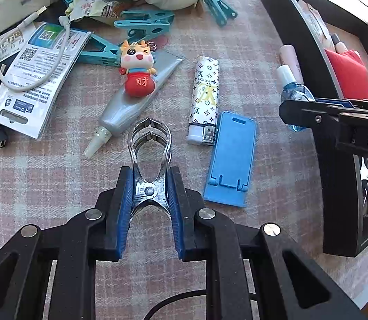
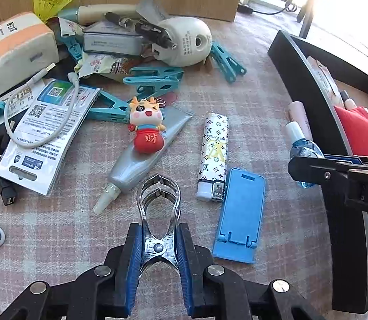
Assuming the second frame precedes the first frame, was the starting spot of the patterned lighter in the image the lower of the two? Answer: Yes
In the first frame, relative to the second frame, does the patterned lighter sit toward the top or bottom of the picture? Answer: Top
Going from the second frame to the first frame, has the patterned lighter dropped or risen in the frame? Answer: Risen
